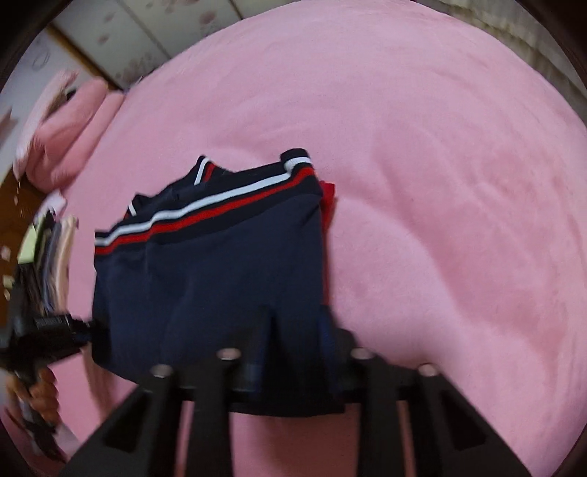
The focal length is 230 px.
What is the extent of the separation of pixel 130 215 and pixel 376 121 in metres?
0.302

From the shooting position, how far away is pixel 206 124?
0.901 ft

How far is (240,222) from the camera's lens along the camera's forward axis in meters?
0.159

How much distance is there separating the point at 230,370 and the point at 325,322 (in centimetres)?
4.9

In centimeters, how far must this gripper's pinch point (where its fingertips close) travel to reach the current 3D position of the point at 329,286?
3.1

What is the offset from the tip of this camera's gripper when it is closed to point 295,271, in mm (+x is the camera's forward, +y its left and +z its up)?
(8, 1, 24)

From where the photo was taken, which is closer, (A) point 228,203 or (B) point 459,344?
(B) point 459,344

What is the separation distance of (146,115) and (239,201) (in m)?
0.566

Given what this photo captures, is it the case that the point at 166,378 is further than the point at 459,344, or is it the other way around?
the point at 459,344

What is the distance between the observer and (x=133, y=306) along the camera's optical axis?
170mm

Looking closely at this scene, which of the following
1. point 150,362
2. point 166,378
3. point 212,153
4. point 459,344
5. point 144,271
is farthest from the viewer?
point 212,153

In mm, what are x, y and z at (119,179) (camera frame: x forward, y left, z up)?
(339, 360, 146)

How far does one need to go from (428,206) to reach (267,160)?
15.1cm

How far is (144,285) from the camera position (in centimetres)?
17.4

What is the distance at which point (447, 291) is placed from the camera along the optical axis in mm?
121

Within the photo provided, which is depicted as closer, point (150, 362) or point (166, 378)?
point (166, 378)

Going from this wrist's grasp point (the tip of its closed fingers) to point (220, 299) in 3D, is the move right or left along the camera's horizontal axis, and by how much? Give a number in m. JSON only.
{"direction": "left", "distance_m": 0.052}

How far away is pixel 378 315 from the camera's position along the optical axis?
0.132 meters

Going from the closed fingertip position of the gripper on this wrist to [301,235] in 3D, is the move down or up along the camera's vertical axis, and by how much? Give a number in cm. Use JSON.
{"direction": "up", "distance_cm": 4.7}

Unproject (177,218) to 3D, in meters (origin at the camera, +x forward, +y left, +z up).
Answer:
(0.179, 0.105, 0.029)

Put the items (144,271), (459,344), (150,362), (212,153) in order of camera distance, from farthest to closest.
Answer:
(212,153) > (144,271) > (150,362) > (459,344)

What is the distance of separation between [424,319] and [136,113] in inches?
35.08

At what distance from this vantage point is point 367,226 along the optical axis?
154 mm

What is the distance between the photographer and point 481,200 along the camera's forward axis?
0.413 ft

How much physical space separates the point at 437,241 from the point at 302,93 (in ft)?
0.759

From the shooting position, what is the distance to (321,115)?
8.14 inches

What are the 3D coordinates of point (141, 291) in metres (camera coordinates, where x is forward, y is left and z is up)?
(0.173, 0.144, -0.037)
